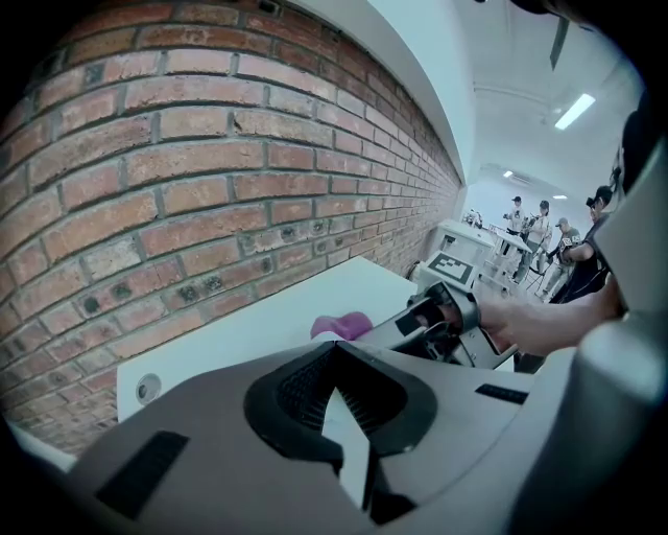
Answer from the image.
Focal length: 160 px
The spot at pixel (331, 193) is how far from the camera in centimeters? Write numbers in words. forty-one centimetres
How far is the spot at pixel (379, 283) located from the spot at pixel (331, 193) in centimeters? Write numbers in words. thirty-one centimetres
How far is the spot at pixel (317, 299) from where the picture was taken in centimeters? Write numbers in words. forty-one centimetres
